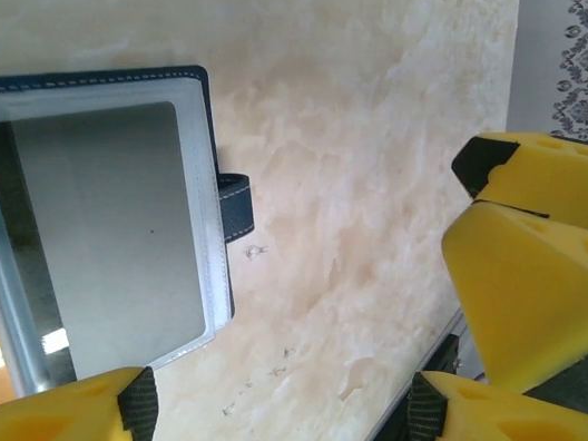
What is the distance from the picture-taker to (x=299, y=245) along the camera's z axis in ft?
0.754

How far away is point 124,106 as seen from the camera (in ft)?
0.416

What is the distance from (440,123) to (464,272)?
0.281 meters

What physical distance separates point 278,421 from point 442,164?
0.249m

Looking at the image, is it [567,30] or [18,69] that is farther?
[567,30]

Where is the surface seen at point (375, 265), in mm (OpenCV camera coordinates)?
(57, 32, 307)

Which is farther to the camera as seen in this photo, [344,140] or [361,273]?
[361,273]

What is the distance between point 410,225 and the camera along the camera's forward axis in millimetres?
344

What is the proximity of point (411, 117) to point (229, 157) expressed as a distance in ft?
0.579

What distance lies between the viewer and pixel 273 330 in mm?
225

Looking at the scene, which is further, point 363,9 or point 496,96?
point 496,96

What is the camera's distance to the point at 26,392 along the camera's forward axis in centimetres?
12.0

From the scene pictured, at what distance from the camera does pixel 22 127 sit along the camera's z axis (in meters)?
0.108

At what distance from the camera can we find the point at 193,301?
0.522 feet

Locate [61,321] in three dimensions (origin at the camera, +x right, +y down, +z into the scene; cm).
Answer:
(-6.7, 2.9, 12.4)

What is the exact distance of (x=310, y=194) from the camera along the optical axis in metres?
0.229

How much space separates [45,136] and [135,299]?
0.057 m
